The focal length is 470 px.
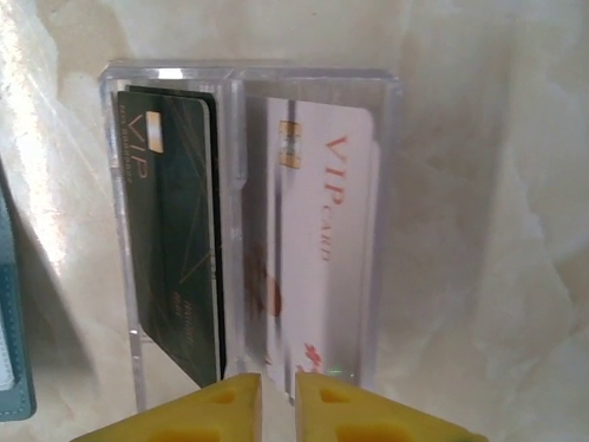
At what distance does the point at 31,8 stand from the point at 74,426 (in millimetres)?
166

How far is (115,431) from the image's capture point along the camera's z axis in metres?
0.067

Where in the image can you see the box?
(254,72)

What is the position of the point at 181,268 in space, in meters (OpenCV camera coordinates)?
(-0.032, 0.014, 0.131)

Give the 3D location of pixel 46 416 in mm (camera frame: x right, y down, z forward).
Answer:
(-108, 85, 196)

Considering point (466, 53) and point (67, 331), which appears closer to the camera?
point (466, 53)

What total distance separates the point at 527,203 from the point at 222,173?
0.367 ft

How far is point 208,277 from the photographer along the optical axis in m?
0.121

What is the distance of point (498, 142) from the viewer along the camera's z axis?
15.7 centimetres

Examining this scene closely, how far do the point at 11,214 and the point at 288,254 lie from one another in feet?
0.366

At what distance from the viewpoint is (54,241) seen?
0.555ft

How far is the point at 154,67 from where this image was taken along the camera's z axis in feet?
0.490

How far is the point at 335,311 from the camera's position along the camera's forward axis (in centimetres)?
11.4

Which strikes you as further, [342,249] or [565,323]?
[565,323]

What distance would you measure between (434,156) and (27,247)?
0.498 ft

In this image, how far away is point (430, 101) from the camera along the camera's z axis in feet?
0.502

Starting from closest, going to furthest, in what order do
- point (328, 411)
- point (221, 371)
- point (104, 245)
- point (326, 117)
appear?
1. point (328, 411)
2. point (326, 117)
3. point (221, 371)
4. point (104, 245)

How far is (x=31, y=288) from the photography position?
0.176 meters
